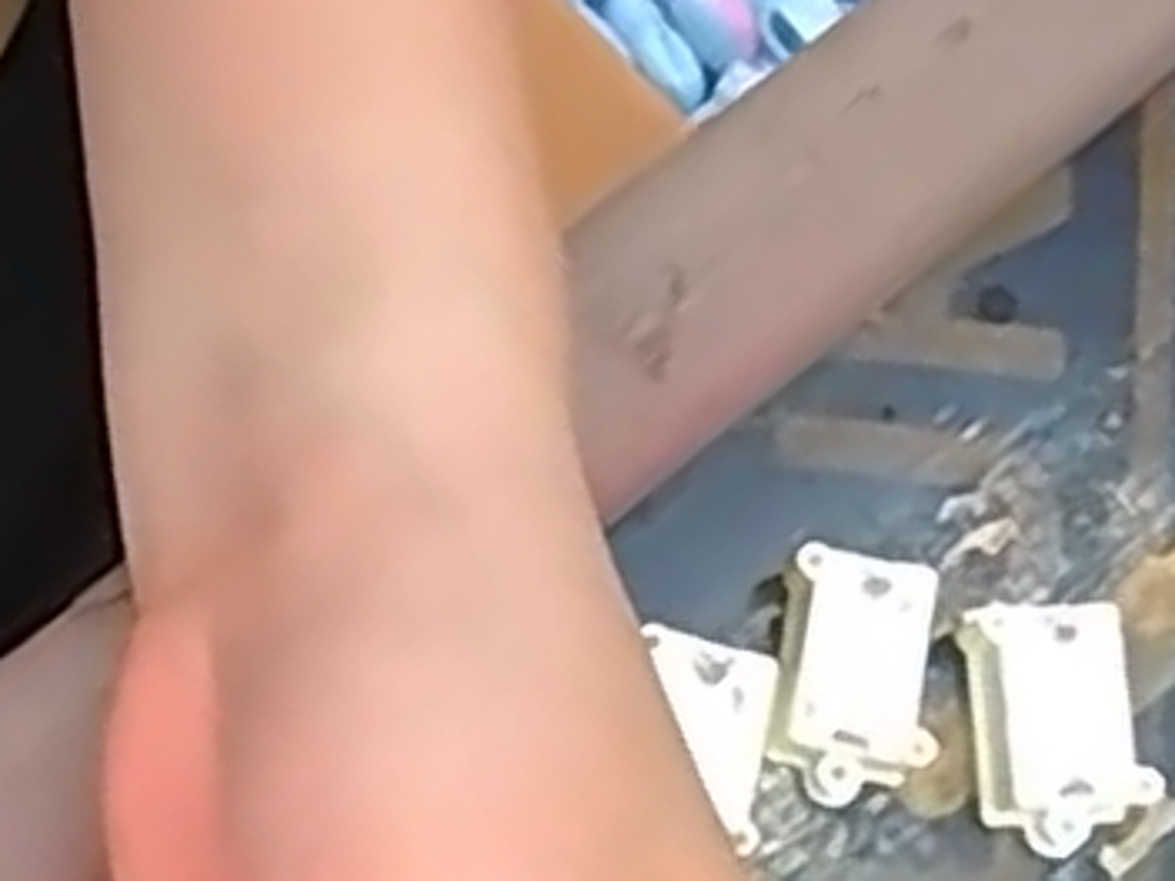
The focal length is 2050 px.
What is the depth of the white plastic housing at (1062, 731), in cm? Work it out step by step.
Edge pixels: (1060, 604), (1060, 860)
True size ~ 3.1 cm
Size in the image = 860 - 604 = 256 px
Distance = focal length * true size / size in the image = 2050 * 3.1 / 256 = 24.8 cm
